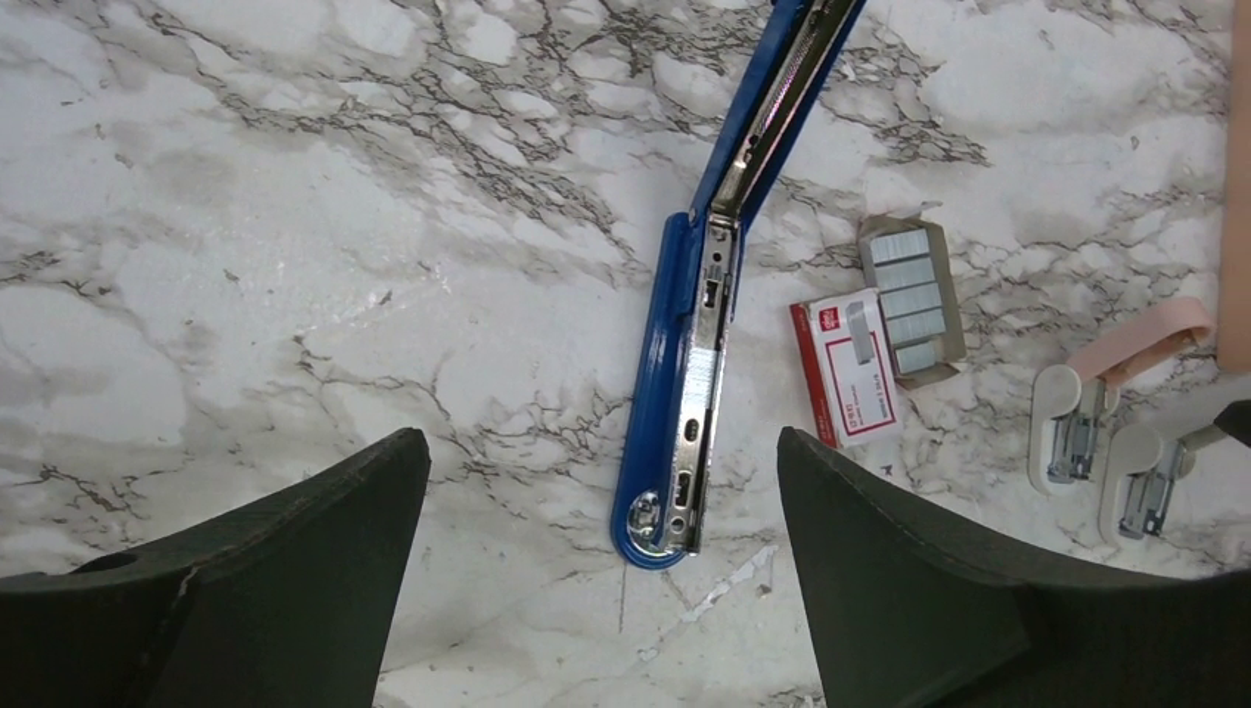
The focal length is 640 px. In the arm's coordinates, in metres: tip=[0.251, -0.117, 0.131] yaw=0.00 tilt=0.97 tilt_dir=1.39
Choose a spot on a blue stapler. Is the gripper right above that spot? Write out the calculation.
Blue stapler: pixel (663, 486)
Where the gripper would land: (534, 427)
Offset right in the image ≈ 0.048 m
Offset up in the image ≈ -0.023 m
Image right, in the arm's axes = (cos(yaw), sin(yaw)) = (cos(0.00), sin(0.00)) = (1.000, 0.000)
Image up, in the arm's axes = (-sin(yaw), cos(yaw)) = (0.000, 1.000)
Move = offset right * image right + offset up * image up = 0.048 * (1.000, 0.000) + (-0.023) * (0.000, 1.000) = (0.048, -0.023) m
Goal = tip + move = (0.251, -0.117) + (0.048, -0.023) = (0.299, -0.140) m
Length of the move = sqrt(0.048^2 + (-0.023)^2) = 0.053 m
Lined up (within 0.02 m)? 0.053 >= 0.02, so no
